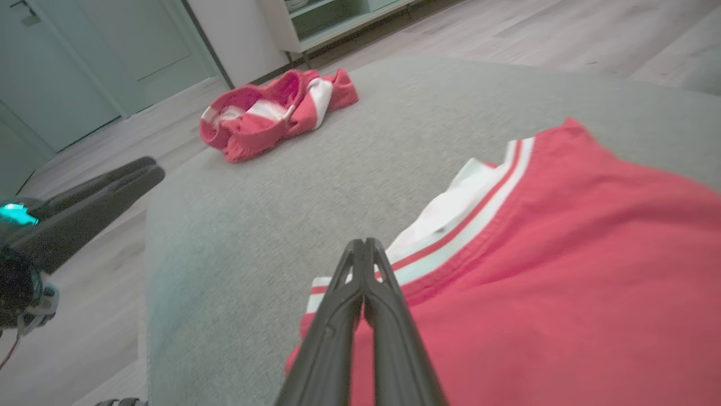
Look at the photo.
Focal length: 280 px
By my estimate, the spot at pixel column 510, row 200 is 14.2 centimeters from the camera.
By my estimate, the crumpled red-and-white garment at column 276, row 113 is 33.3 centimeters from the camera.
By my estimate, the spot at pixel column 252, row 330 is 17.1 centimeters from the camera.
By my estimate, the spot at pixel column 332, row 248 is 18.7 centimeters from the camera.
